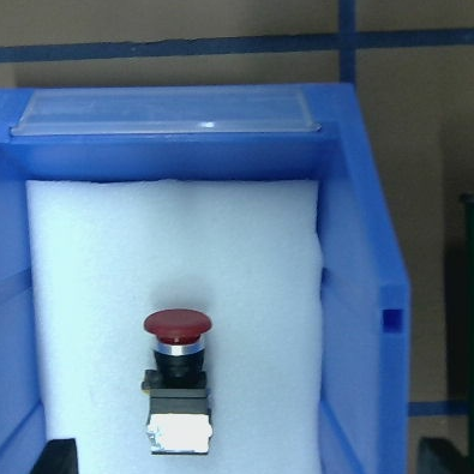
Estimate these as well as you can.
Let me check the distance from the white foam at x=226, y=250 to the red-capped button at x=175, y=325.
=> roughly 0.057 metres
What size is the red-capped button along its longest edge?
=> roughly 0.036 metres
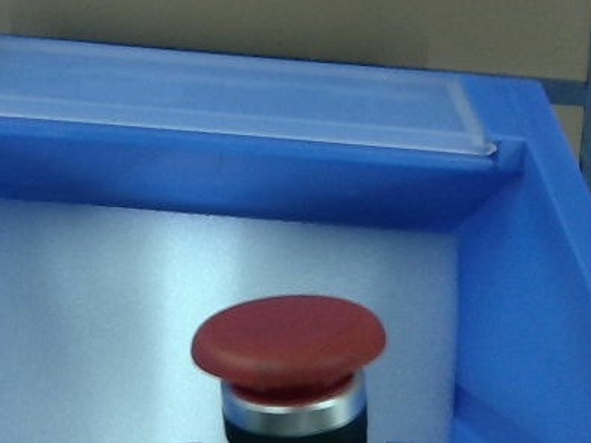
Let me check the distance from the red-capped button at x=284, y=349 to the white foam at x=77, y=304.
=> roughly 0.116 metres
